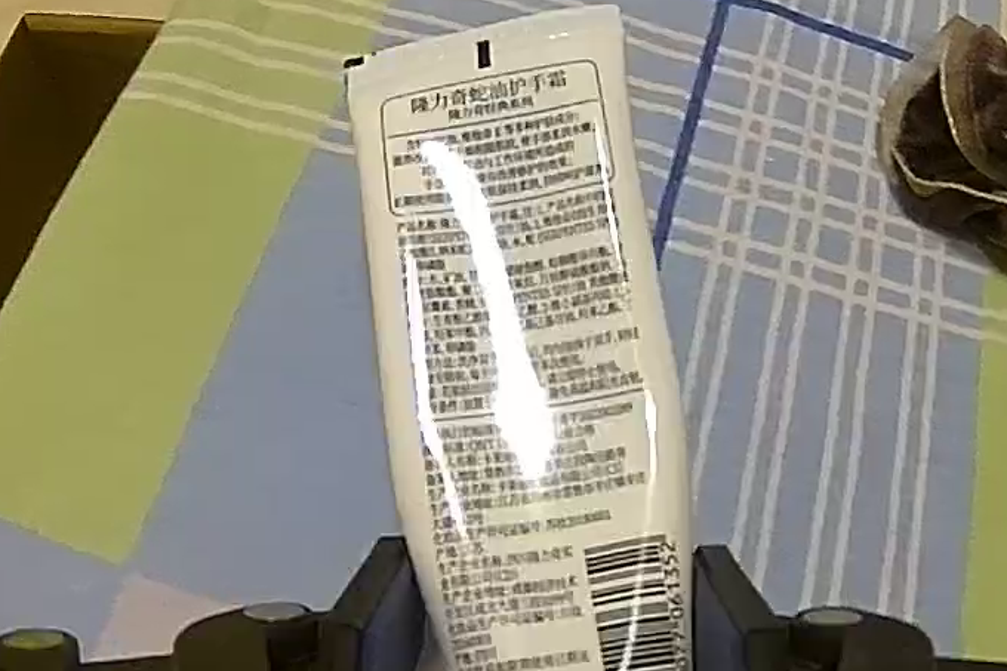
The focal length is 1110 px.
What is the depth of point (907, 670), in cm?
9.1
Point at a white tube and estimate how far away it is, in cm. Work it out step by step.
Location: (530, 397)
Edge pixels: (392, 465), (682, 431)
Size in the image = √((682 - 392)² + (465 - 431)²) = 292 px
Actual size ≈ 4.0 cm
Depth = focal length · actual size / size in the image = 1110 · 4.0 / 292 = 15.2 cm
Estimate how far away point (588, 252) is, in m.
0.16
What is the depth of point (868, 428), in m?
0.21
